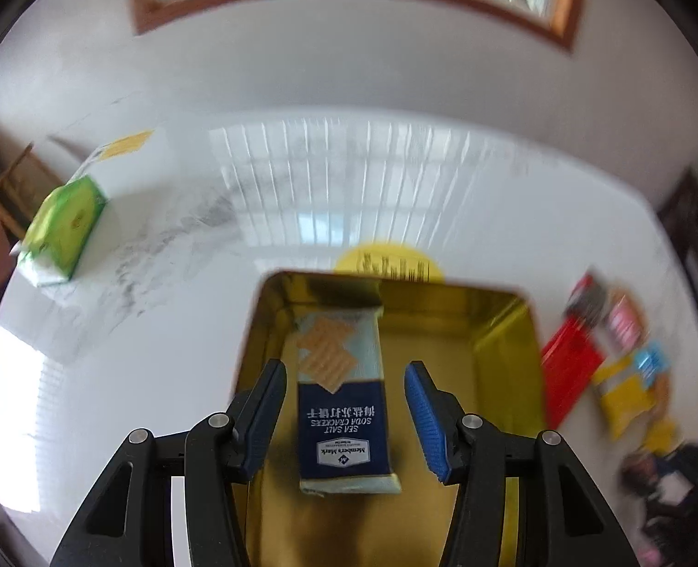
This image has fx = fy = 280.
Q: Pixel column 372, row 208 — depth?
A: about 0.27 metres
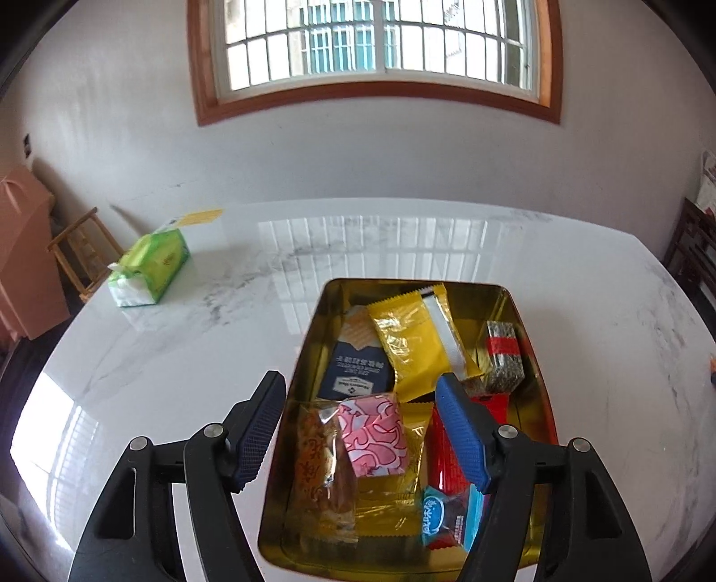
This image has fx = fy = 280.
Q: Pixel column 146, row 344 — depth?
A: about 0.27 metres
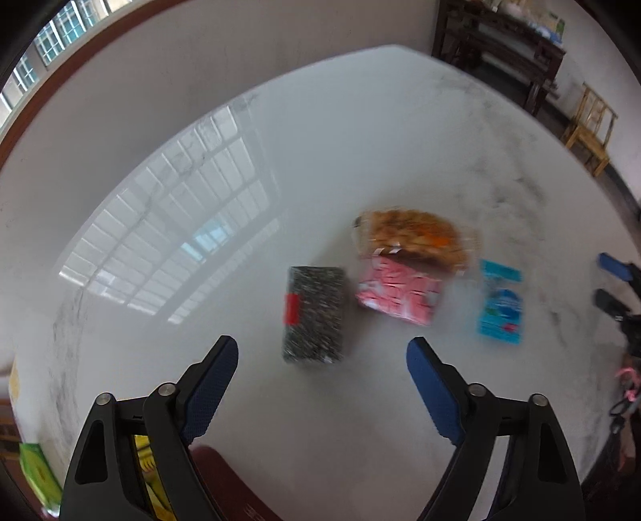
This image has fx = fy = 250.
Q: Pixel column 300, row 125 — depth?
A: about 0.24 metres
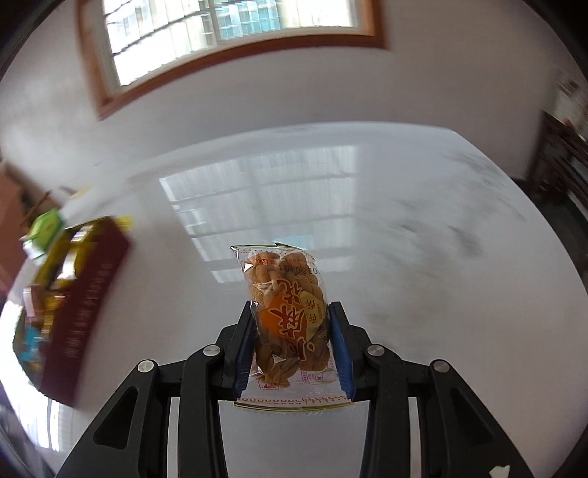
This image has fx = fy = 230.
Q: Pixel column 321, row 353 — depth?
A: about 0.09 metres
